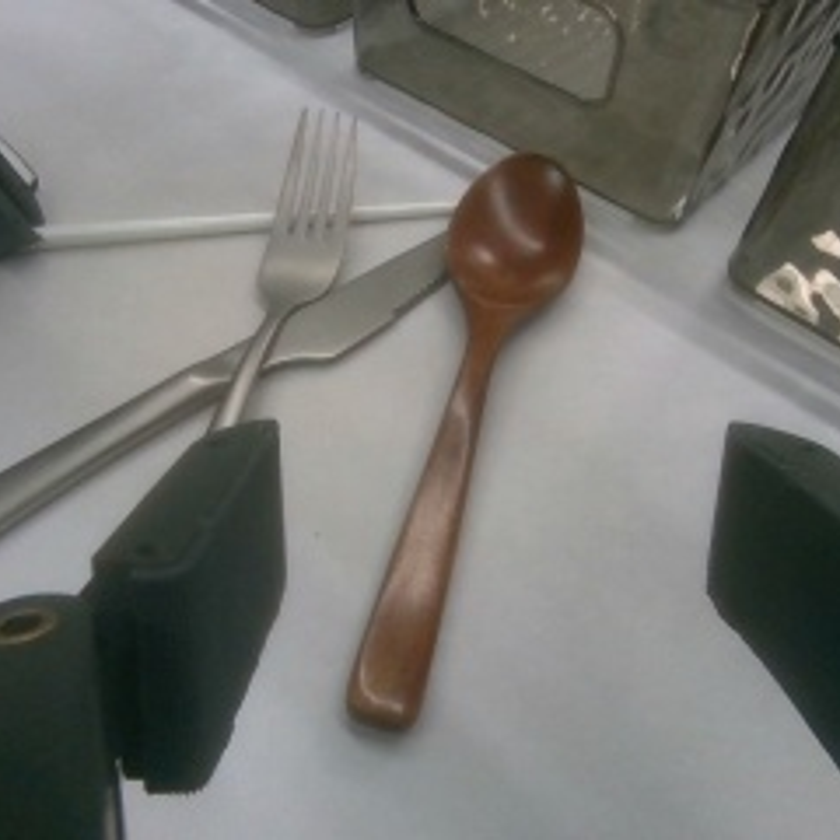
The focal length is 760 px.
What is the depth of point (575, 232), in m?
0.233
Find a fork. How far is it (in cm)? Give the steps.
Position in the image: (313, 204)
Opposite edges: (260, 267), (330, 288)
Apparent span = sqrt((330 - 260)**2 + (288 - 267)**2) = 73 px
Actual span ~ 2.3 cm
Distance = focal length * actual span / apparent span = 760 * 2.3 / 73 = 23.9 cm
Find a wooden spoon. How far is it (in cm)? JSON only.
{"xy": [516, 239], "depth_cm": 22.4}
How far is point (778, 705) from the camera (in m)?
0.166
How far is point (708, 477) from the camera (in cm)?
20.0
